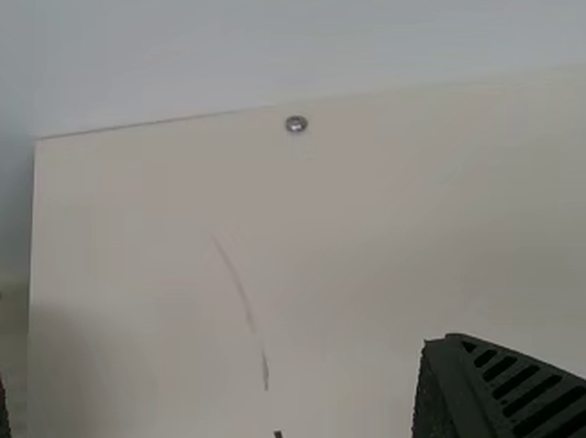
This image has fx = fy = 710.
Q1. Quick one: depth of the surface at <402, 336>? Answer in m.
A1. Roughly 0.375 m from the viewpoint.

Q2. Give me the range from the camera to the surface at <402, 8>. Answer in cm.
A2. The camera is 43.1 cm from the surface at <402, 8>.

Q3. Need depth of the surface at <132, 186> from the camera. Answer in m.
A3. The depth is 0.439 m.

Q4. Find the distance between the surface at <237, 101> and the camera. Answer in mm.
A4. Roughly 466 mm.

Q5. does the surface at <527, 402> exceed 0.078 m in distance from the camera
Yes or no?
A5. Yes.

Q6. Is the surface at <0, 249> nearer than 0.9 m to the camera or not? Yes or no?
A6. Yes.

